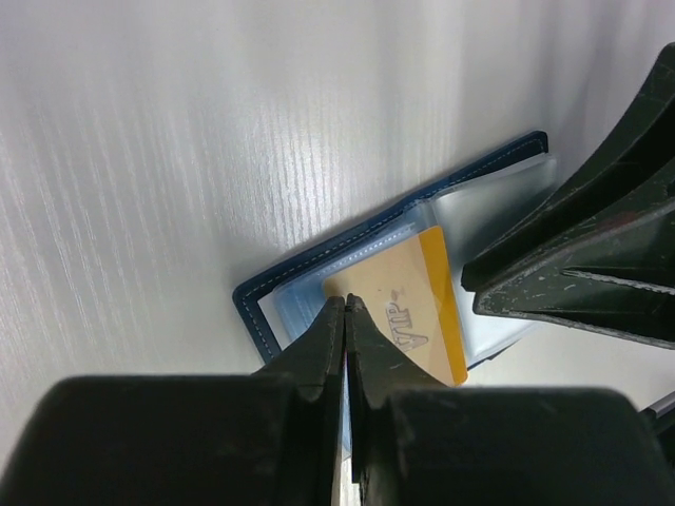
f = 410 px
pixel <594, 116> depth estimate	8.4 in
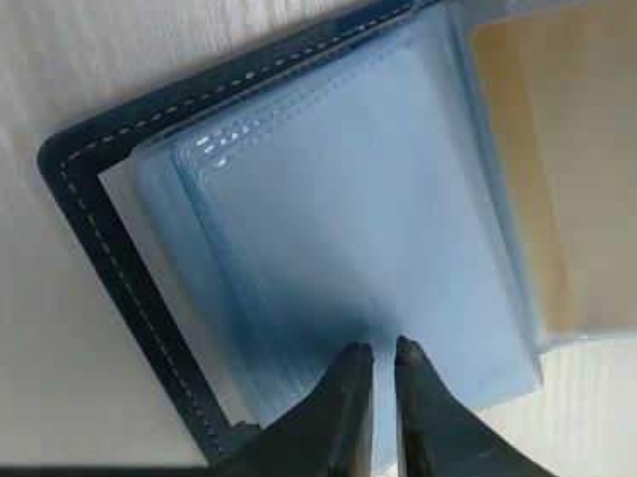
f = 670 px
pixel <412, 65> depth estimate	5.2 in
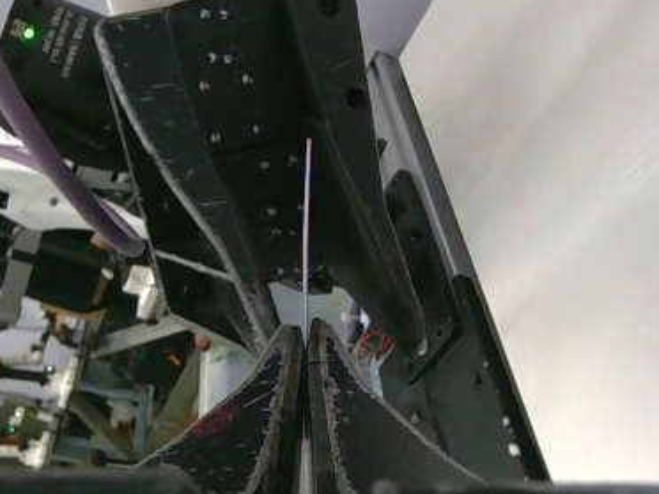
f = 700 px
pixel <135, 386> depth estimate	129.8 in
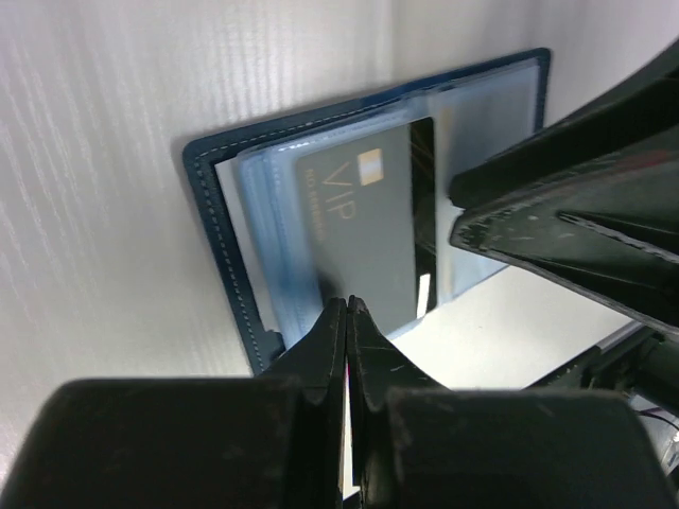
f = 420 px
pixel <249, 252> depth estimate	5.2 in
